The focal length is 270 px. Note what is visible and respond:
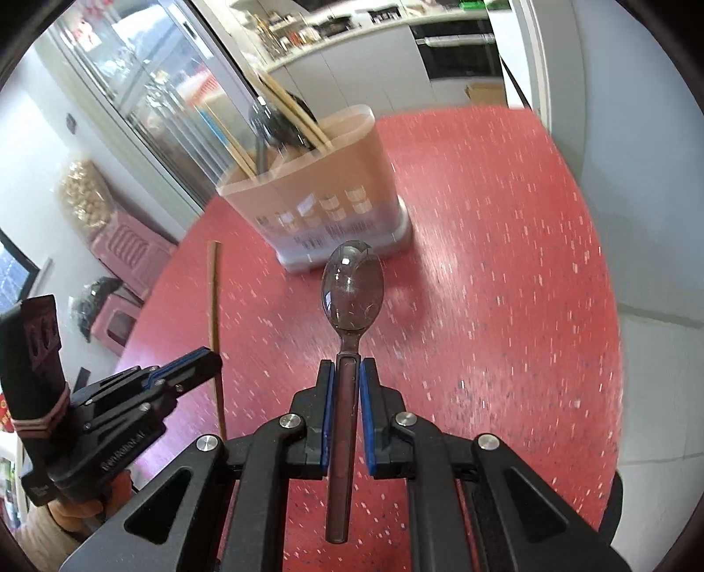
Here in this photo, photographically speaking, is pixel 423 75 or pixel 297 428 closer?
pixel 297 428

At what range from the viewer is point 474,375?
0.181 meters

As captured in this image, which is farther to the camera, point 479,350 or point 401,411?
point 479,350

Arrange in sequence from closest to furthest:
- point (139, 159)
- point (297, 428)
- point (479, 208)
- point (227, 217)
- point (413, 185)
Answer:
point (297, 428), point (479, 208), point (413, 185), point (227, 217), point (139, 159)

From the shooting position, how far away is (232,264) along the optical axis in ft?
1.290

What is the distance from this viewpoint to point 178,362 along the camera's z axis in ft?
0.490

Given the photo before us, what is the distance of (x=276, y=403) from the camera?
9.29 inches

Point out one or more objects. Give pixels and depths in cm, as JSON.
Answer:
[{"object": "dark spoon", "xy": [353, 286], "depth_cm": 13.6}]

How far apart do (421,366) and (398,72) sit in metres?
2.028

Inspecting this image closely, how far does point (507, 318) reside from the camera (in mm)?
191

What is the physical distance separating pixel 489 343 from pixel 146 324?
573 mm

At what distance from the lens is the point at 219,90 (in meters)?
0.595

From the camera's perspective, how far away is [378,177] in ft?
0.682

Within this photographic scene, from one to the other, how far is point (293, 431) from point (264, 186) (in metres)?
0.200

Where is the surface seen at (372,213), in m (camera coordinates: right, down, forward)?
(0.025, -0.078, 0.235)

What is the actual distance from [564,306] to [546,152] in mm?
253

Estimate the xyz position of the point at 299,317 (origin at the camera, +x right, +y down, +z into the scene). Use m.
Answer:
(-0.047, 0.018, 0.279)

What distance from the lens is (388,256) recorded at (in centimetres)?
27.4
